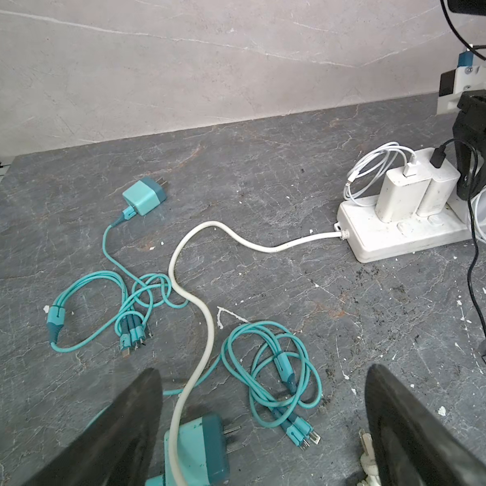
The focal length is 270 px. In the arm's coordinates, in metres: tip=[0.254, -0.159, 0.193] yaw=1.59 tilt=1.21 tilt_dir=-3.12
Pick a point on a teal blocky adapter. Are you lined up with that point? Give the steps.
Teal blocky adapter: at (199, 450)
Where the gripper would land if lowered straight down: (269, 452)
Offset right in the picture ≈ -0.055 m
Offset up in the picture ≈ -0.001 m
Picture right, in the arm's axes = (cos(yaw), sin(yaw)) = (cos(1.59), sin(1.59)) = (-0.019, 1.000)
Picture up, in the arm's axes = (-sin(yaw), cos(yaw)) = (-1.000, -0.019)
Move = offset right × picture right + offset up × picture up = -0.055 × (-0.019, 1.000) + (-0.001) × (-1.000, -0.019) = (0.002, -0.055) m
New position = tip + move = (0.254, -0.159) + (0.002, -0.055) = (0.256, -0.214) m
Distance to move = √(0.002² + (-0.055)²) = 0.055 m
Lined up (within 0.02 m)? 0.055 ≥ 0.02, so no
